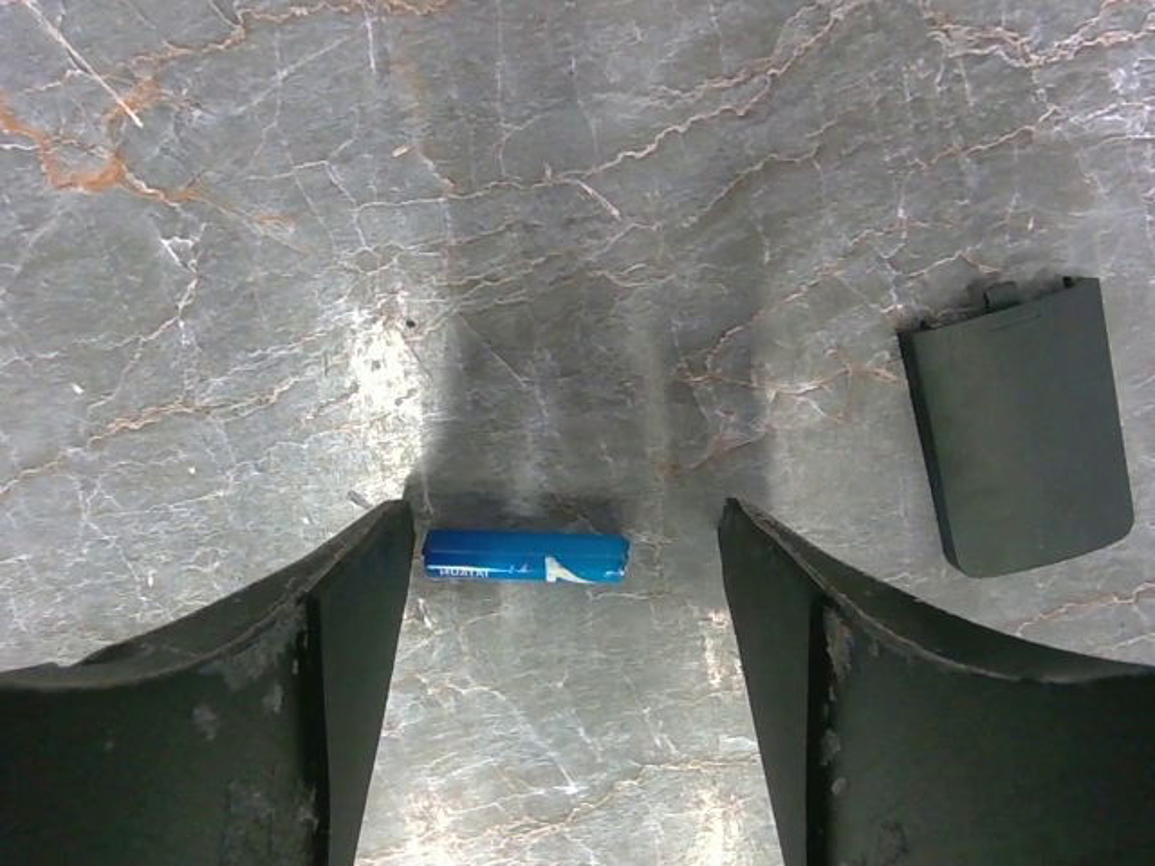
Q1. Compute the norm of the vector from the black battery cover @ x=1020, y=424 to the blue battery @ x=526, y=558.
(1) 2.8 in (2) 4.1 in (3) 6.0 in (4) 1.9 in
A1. 2

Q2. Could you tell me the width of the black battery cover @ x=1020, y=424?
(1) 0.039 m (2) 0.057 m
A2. 1

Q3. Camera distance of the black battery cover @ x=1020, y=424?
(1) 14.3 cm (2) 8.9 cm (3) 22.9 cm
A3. 1

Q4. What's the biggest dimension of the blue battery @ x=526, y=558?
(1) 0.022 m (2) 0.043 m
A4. 2

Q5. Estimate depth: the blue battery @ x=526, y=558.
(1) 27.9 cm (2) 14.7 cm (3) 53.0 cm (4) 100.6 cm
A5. 2

